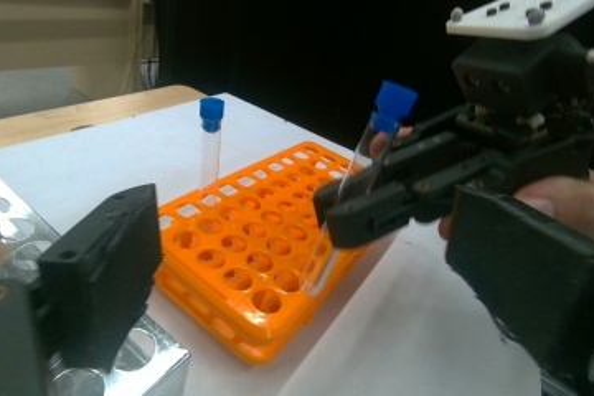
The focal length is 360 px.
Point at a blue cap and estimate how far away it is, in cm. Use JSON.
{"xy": [396, 96], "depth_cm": 15.7}
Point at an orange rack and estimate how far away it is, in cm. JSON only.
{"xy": [240, 241], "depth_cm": 25.0}
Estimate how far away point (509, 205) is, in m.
0.08
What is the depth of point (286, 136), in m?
0.53
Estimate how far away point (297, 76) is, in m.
1.23
